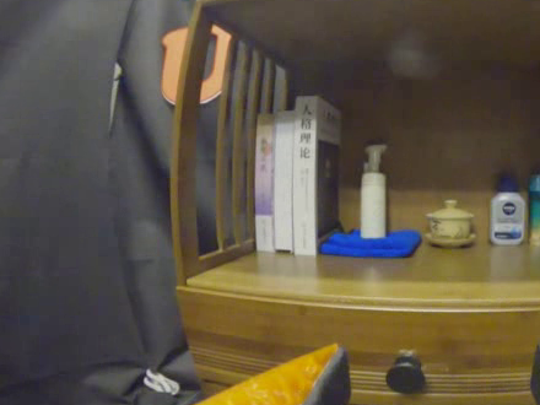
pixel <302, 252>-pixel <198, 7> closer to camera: pixel <198, 7>
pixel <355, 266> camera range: 54.0 cm
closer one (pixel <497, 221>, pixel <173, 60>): pixel <497, 221>
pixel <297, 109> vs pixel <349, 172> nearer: pixel <297, 109>
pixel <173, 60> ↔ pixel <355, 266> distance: 113.4 cm
